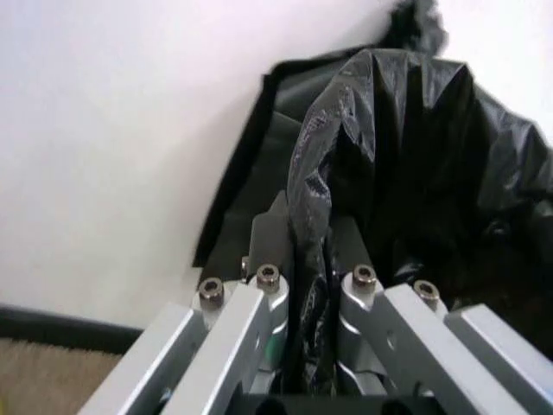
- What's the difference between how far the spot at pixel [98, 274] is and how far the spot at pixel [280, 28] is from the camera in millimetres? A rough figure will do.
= 81
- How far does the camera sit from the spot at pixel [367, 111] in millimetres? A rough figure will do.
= 124
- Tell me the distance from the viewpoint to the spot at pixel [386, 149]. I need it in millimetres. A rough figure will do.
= 150
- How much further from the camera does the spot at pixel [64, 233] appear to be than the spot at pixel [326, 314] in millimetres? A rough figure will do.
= 285
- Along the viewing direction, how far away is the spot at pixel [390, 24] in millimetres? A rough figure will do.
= 362
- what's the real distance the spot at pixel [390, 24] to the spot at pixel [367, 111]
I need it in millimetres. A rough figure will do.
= 302
